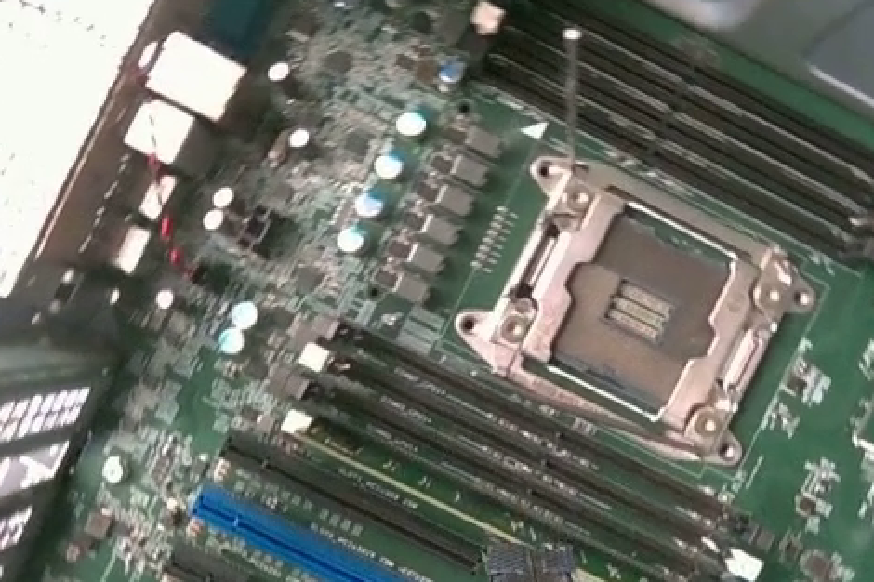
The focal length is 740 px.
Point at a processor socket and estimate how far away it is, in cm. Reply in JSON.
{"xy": [636, 315], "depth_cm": 23.9}
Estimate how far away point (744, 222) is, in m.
0.240
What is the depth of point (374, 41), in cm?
23.7
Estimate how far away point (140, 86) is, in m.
0.207
